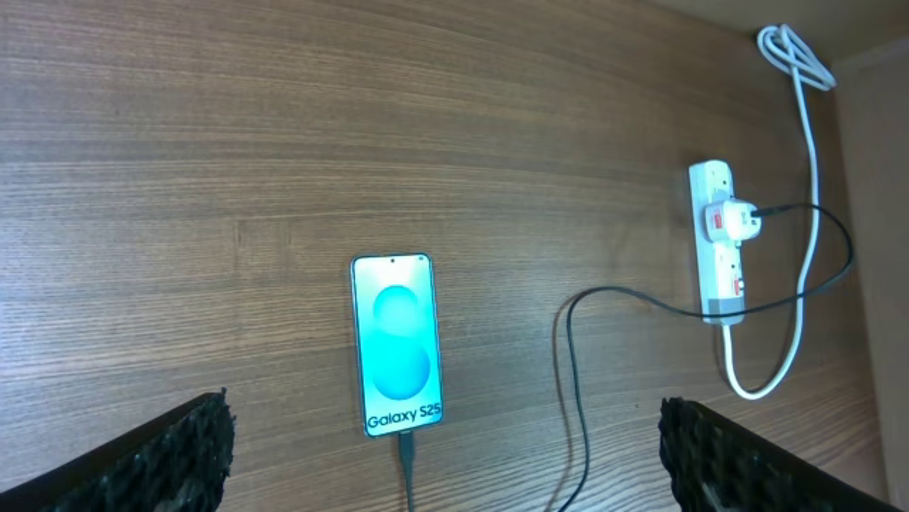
Approaching the phone to sweep it over to the white plug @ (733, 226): come at it from the right or left, in camera terms? Answer: left
In the camera image, is it false that the white plug isn't on the phone's right? Answer: yes
